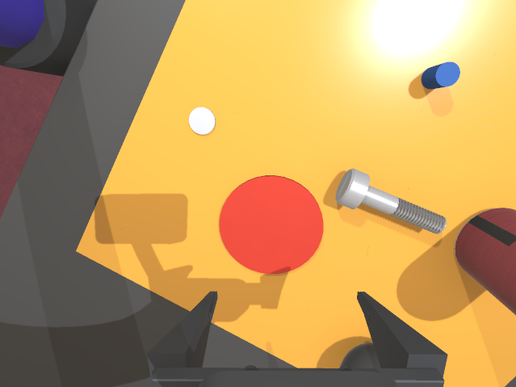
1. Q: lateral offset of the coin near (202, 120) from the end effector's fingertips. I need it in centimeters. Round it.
7 centimeters left
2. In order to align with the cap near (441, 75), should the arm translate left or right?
right
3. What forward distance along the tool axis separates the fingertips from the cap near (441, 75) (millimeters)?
75 millimeters
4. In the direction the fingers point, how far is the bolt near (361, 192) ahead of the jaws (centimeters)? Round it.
7 centimeters
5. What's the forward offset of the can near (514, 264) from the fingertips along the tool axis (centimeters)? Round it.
3 centimeters
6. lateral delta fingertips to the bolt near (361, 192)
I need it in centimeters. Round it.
6 centimeters right
